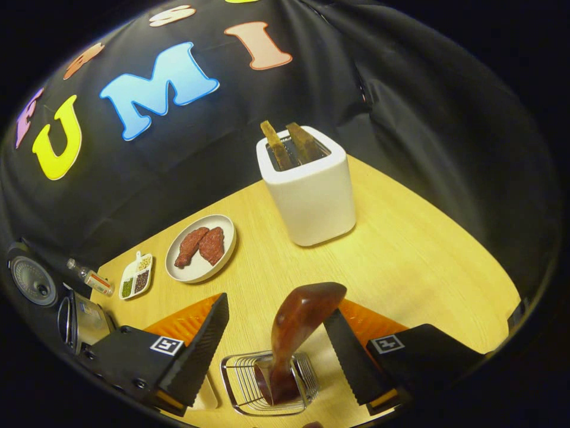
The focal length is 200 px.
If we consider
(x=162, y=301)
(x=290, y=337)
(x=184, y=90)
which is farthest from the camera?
(x=184, y=90)

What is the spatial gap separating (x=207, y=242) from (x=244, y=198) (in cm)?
17.6

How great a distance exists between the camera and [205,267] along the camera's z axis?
35.6 centimetres

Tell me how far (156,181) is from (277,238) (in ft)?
1.534

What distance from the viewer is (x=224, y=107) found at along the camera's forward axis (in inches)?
19.32

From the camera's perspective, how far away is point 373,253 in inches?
10.61

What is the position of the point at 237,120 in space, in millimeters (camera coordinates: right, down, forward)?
(-147, -341, 530)

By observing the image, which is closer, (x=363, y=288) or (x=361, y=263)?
(x=363, y=288)

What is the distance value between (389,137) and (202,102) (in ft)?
2.223

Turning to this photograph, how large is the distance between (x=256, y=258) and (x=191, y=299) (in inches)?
6.52

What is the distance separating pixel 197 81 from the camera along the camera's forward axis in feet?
1.322

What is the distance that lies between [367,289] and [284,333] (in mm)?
190

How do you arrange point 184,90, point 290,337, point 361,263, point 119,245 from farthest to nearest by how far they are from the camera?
1. point 119,245
2. point 184,90
3. point 361,263
4. point 290,337

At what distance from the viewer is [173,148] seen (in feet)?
1.606

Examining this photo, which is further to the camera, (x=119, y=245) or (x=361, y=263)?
(x=119, y=245)

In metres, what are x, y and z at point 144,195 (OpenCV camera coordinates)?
(-0.473, -0.073, 0.515)

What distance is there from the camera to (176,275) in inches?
13.77

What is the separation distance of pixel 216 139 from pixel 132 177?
319 millimetres

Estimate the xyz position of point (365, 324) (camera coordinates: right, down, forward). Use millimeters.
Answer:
(49, 73, 87)

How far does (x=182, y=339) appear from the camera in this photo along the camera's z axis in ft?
0.212

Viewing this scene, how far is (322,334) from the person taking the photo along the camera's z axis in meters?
0.200

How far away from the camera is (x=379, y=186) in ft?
1.215

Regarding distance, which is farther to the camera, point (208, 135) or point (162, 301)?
point (208, 135)
